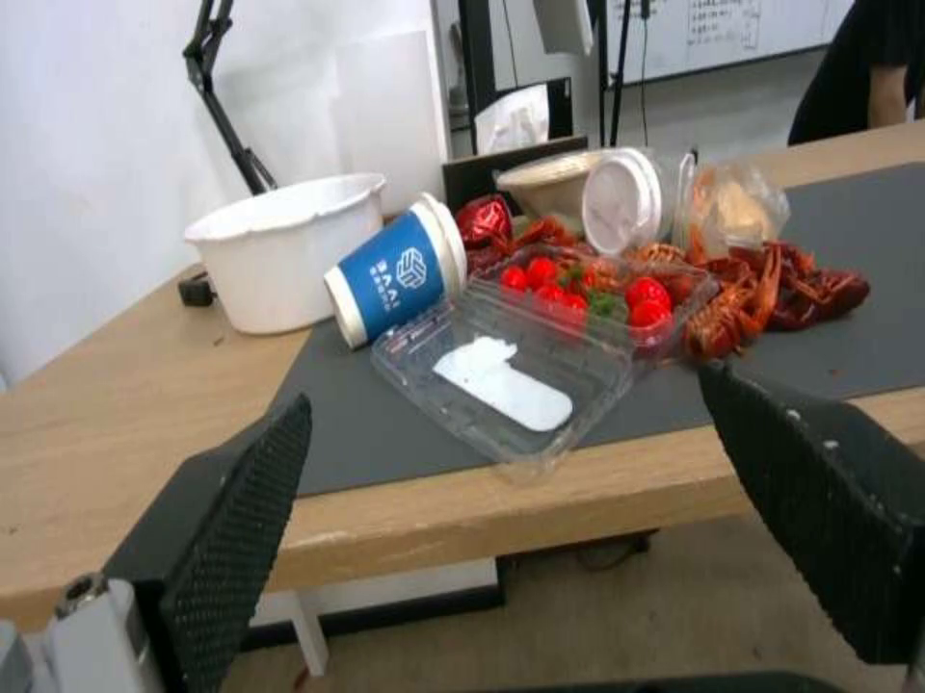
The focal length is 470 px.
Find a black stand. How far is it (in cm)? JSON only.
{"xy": [200, 54], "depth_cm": 65.0}
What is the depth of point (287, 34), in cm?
73.0
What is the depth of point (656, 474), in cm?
23.6
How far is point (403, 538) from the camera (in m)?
0.235
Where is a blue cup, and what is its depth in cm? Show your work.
Position in the image: (400, 272)
Edge pixels: (333, 303), (458, 234)
Size in pixels = sqrt((458 - 333)^2 + (303 - 234)^2) = 143 px
True size: about 11.8 cm
Distance = focal length * true size / size in pixels = 470 * 11.8 / 143 = 38.8 cm
